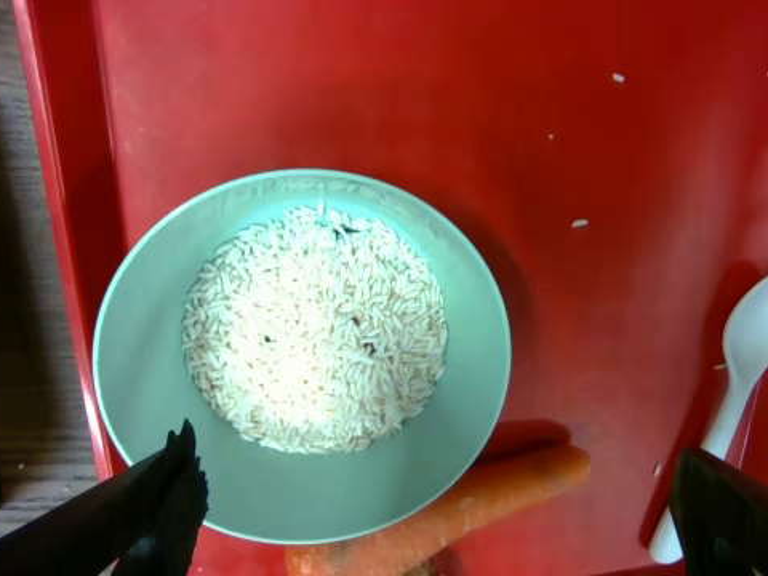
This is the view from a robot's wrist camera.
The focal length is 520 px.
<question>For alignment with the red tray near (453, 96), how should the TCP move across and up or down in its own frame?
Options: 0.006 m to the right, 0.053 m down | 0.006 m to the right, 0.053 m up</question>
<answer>0.006 m to the right, 0.053 m up</answer>
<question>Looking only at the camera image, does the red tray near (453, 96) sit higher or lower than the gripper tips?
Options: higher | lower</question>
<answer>higher</answer>
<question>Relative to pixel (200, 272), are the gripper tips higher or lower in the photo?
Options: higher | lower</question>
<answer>lower</answer>
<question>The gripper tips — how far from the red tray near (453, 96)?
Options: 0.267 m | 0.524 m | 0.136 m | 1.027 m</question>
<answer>0.136 m</answer>
